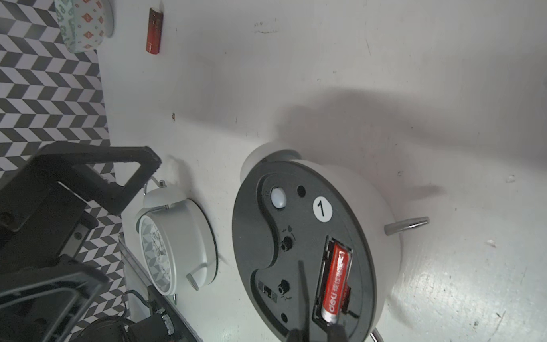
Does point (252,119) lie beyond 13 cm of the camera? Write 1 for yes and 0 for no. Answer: 1
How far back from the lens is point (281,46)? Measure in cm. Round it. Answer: around 22 cm
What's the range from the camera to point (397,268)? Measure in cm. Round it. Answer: around 15 cm
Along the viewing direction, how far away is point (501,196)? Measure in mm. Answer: around 121 mm
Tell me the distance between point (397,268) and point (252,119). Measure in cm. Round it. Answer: around 17 cm
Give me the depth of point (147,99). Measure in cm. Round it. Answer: around 42 cm
